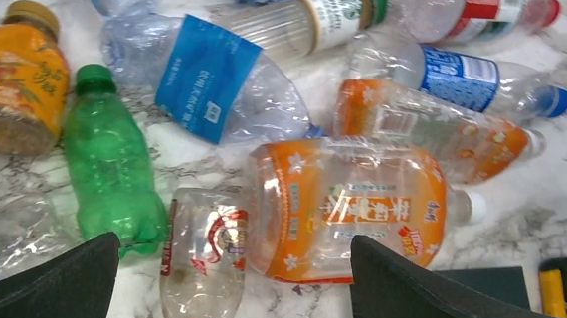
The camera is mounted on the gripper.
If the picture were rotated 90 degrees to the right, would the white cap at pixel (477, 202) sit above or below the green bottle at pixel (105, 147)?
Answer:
below
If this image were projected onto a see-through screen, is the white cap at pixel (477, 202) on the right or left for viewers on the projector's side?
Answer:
right
